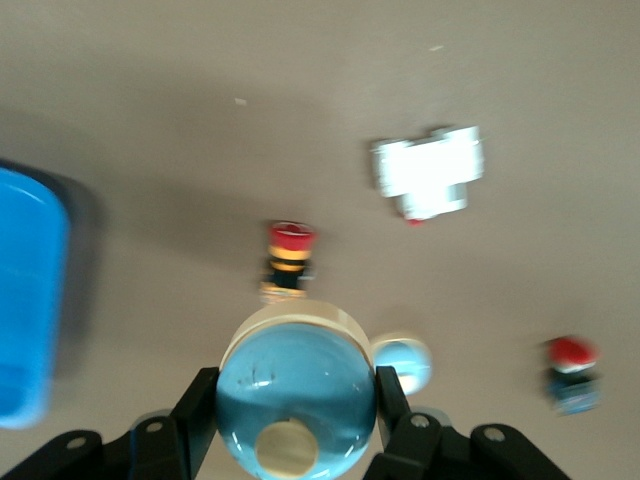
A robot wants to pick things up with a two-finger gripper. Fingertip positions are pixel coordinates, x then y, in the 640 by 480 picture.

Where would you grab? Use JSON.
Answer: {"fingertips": [[546, 403], [578, 334]]}

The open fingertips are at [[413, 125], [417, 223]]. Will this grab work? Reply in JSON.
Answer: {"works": true}

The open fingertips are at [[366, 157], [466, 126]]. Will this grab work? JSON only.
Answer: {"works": true}

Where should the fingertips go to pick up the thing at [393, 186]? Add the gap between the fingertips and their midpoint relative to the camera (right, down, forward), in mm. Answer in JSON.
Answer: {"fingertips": [[414, 123], [426, 222]], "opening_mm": 89, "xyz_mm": [87, -59, 341]}

